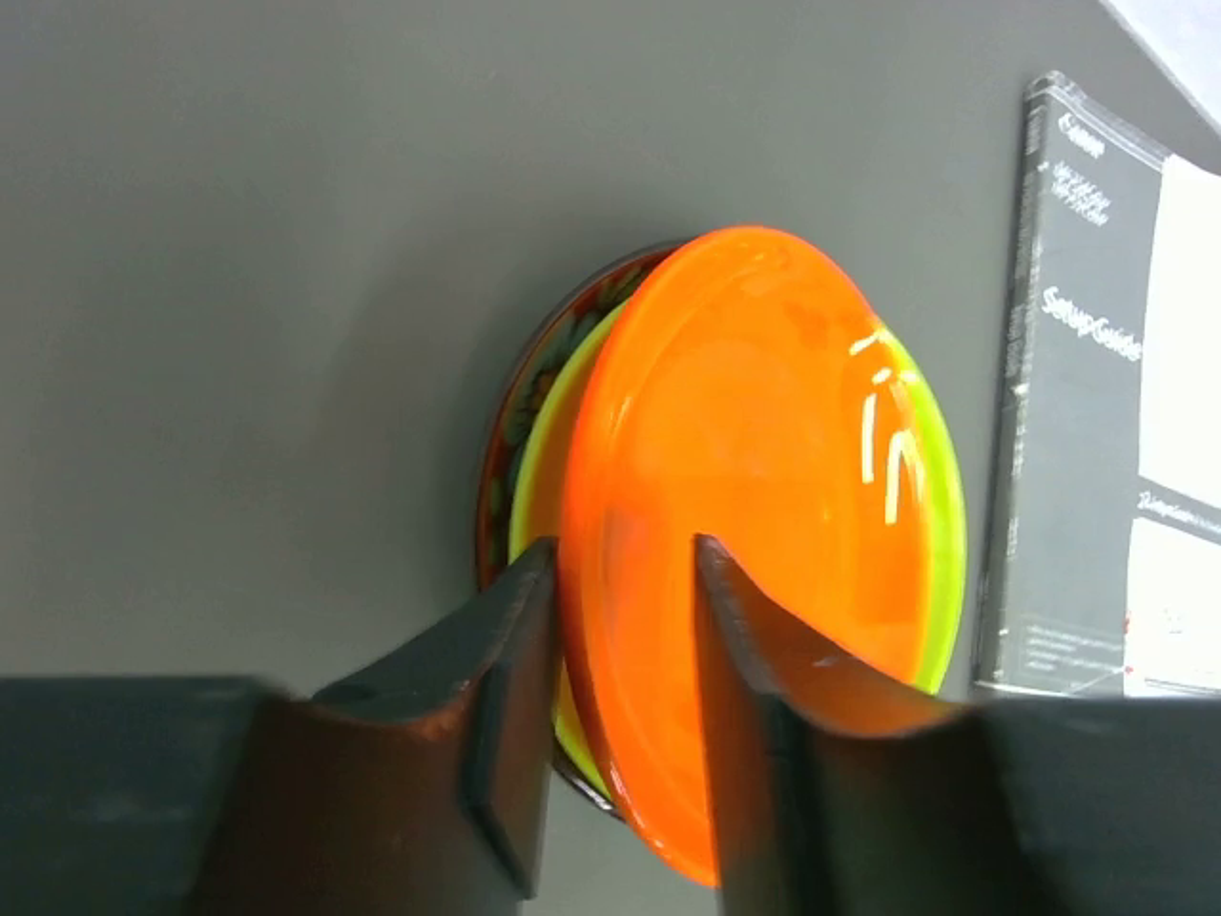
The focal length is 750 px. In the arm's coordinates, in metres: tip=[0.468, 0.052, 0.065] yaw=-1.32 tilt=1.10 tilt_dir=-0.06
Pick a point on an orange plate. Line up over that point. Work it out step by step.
Orange plate: at (748, 418)
Where the gripper would land: (614, 555)
Error right in the picture ≈ 0.043 m
Error up in the picture ≈ 0.033 m
Picture right, in the arm's axes = (cos(yaw), sin(yaw)) = (cos(-1.32), sin(-1.32)) = (0.248, -0.969)
Picture up, in the arm's axes = (-sin(yaw), cos(yaw)) = (0.969, 0.248)
Move = error right × picture right + error up × picture up = 0.043 × (0.248, -0.969) + 0.033 × (0.969, 0.248) = (0.043, -0.033) m
Target = tip + move = (0.468, 0.052) + (0.043, -0.033) = (0.511, 0.019) m
Distance to move = √(0.043² + (-0.033)²) = 0.054 m
Lined up before the move (within 0.02 m)? 0.054 ≥ 0.02, so no
